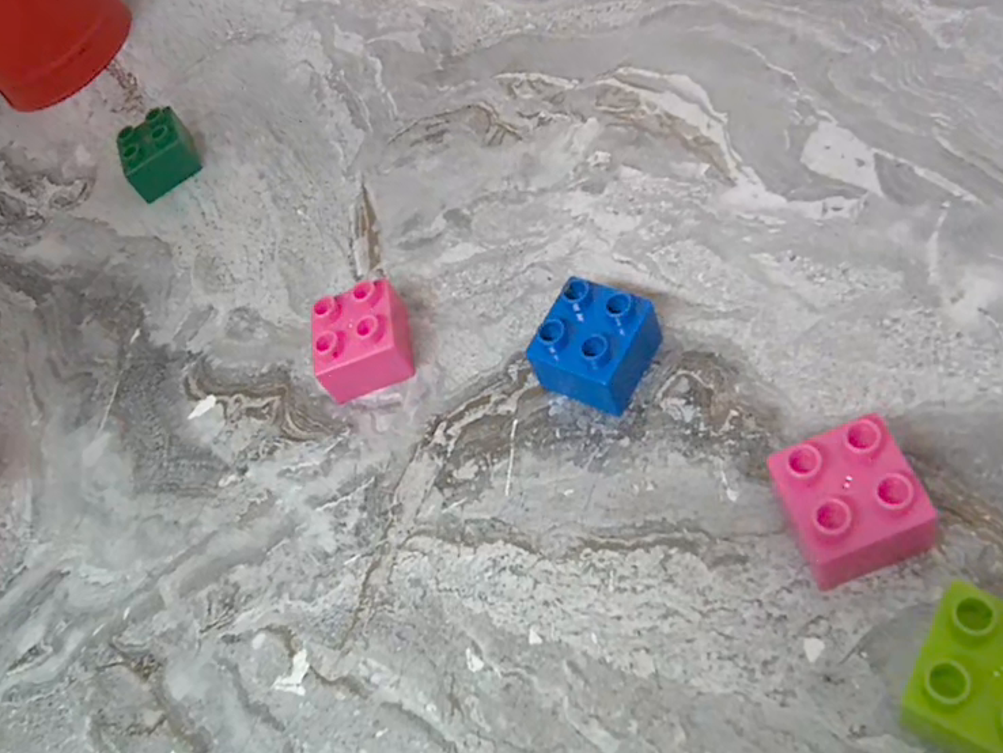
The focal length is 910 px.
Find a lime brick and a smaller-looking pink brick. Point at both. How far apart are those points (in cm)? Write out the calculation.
Lime brick: pixel (992, 700), depth ~ 20.6 cm
Smaller-looking pink brick: pixel (847, 485), depth ~ 24.3 cm
Difference in the image plane ~ 4.5 cm
Depth difference = 24.3 - 20.6 = 3.7 cm
Distance = sqrt(difference in the image plane**2 + depth difference**2) = sqrt(4.5**2 + 3.7**2) = 5.8 cm
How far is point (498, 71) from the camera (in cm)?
41.7
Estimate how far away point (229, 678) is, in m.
0.303
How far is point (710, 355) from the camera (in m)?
0.302
